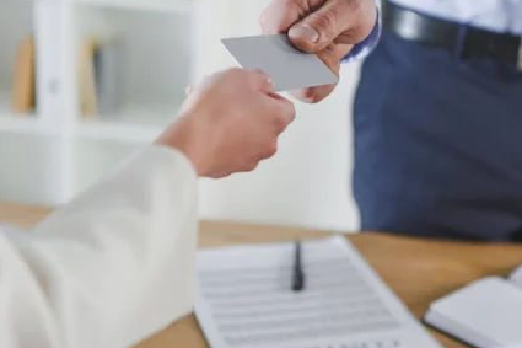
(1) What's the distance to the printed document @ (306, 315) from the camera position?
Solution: 1.220 meters
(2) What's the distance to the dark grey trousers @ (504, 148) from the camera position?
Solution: 1.443 meters
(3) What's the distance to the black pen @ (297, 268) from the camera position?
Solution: 1.289 meters
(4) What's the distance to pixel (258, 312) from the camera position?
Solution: 1.222 meters
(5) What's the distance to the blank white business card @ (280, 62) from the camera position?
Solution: 1.099 meters
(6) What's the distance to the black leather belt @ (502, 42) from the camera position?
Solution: 1.419 meters
